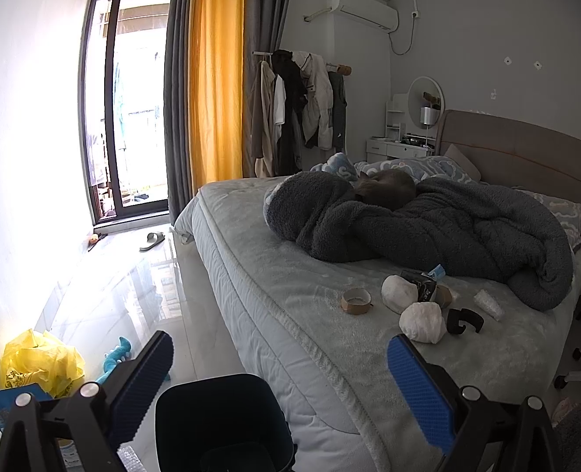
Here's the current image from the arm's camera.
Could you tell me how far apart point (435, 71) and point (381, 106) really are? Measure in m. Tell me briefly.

distance from point (435, 71) to point (381, 106) is roughly 0.75 metres

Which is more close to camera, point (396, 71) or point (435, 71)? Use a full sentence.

Out of point (396, 71) and point (435, 71), closest to the camera is point (435, 71).

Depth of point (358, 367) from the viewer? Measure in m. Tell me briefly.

Measured from the camera, point (358, 367) is 0.29 metres away.

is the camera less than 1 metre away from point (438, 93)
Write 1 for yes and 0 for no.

0

